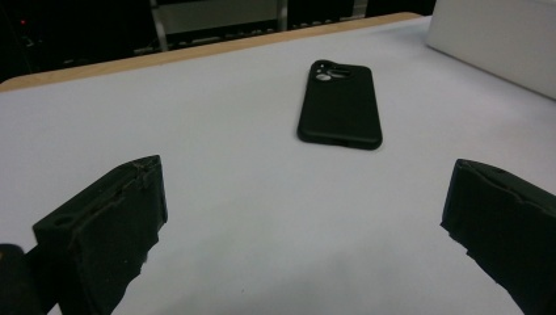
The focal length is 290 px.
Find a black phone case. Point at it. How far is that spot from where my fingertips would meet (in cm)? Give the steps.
Where the fingertips would meet: at (302, 176), depth ≈ 11.4 cm
Black phone case: at (338, 120), depth ≈ 27.2 cm
Forward = object depth - fingertip depth = 27.2 - 11.4 = 15.8 cm
Right of the fingertips ≈ 4.8 cm
Down from the fingertips ≈ -4.4 cm
Distance = √(forward² + right² + down²) = √(15.8² + 4.8² + (-4.4)²) = 17.1 cm
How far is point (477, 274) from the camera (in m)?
0.170
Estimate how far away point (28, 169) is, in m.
0.226
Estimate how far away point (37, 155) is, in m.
0.240
